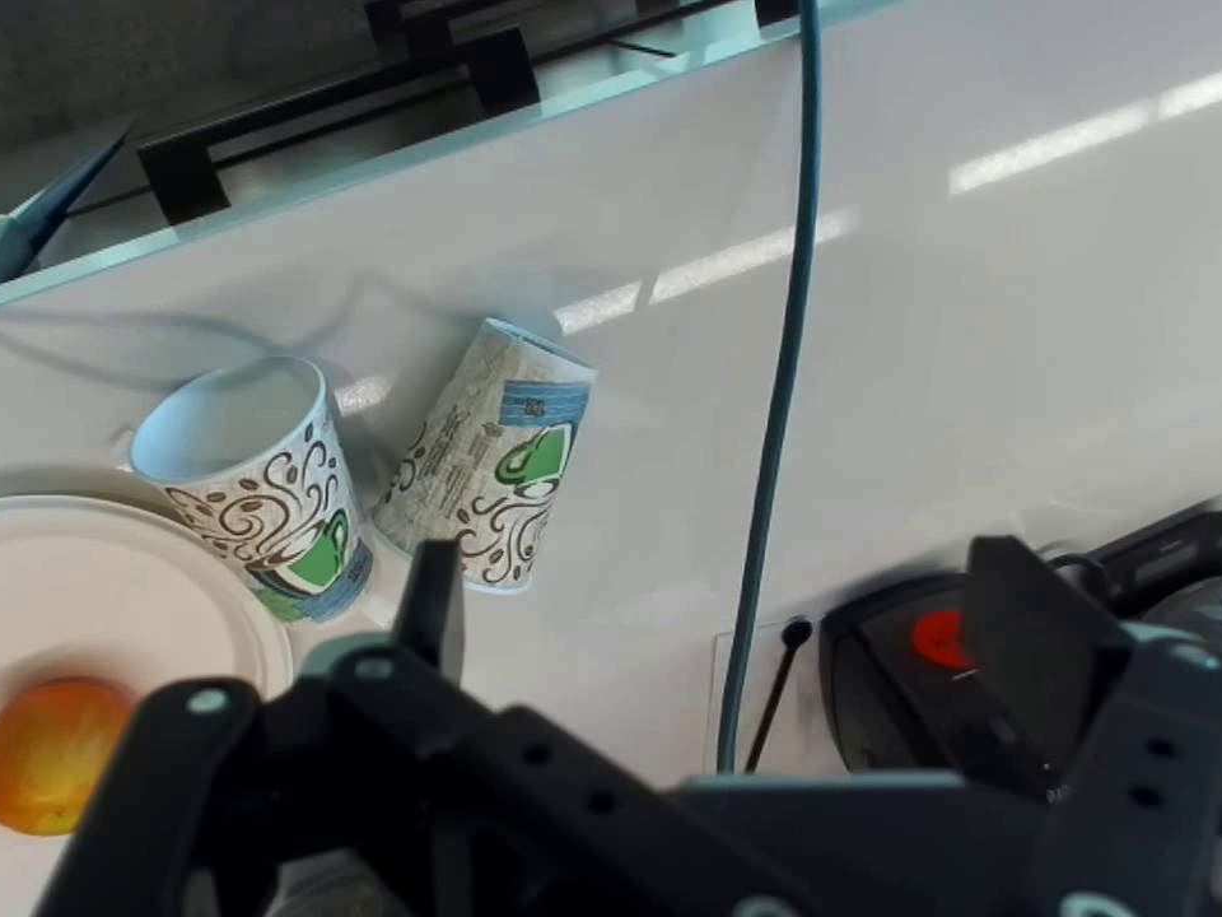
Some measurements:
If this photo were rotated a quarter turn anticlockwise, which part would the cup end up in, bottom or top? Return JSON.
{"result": "bottom"}
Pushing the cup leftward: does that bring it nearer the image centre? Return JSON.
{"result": "no"}
